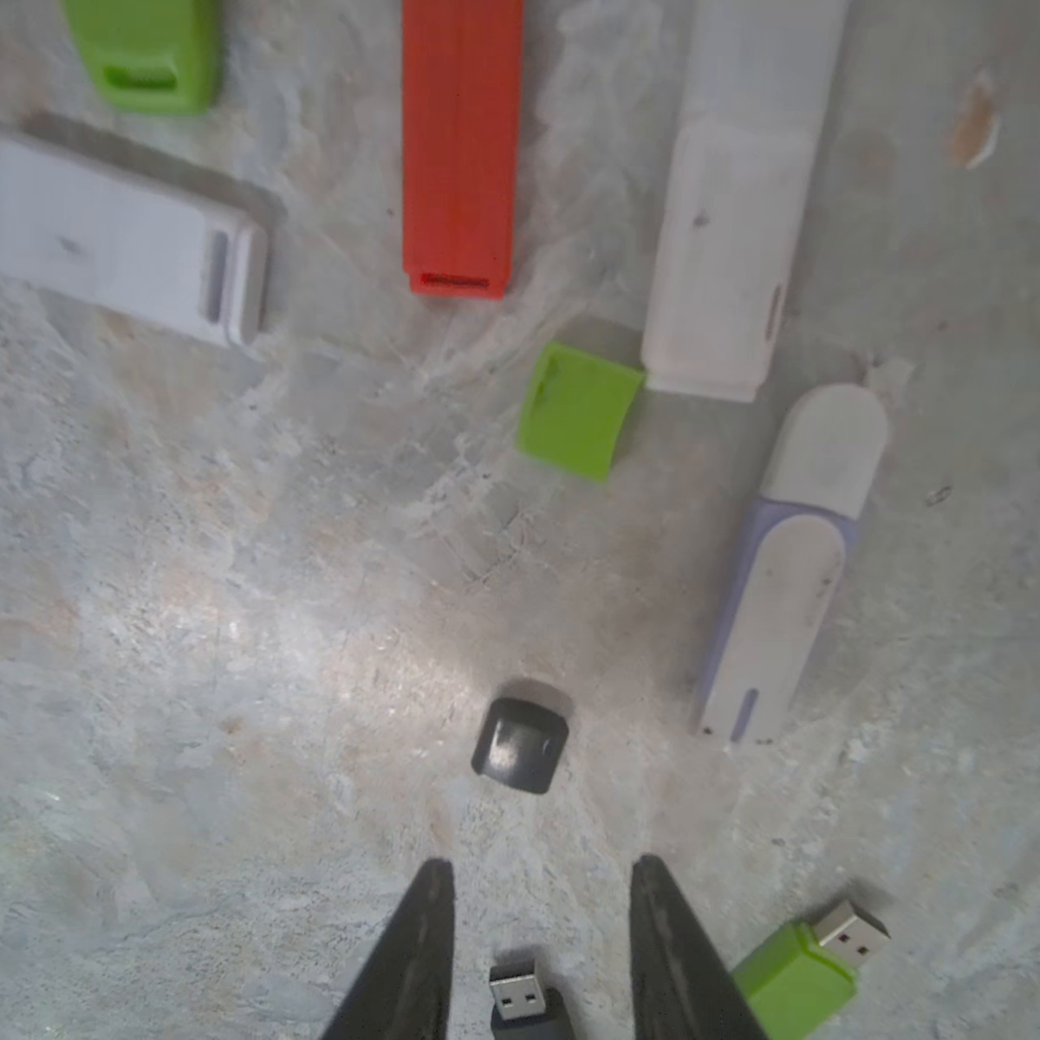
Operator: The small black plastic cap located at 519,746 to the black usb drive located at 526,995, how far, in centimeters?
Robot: 7.3 cm
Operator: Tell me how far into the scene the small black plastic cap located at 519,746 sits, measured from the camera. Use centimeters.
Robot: 12.4 cm
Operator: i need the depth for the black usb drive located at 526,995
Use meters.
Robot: 0.151 m
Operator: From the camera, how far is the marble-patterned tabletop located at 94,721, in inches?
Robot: 5.2 in
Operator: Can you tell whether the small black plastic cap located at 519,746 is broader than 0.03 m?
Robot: No
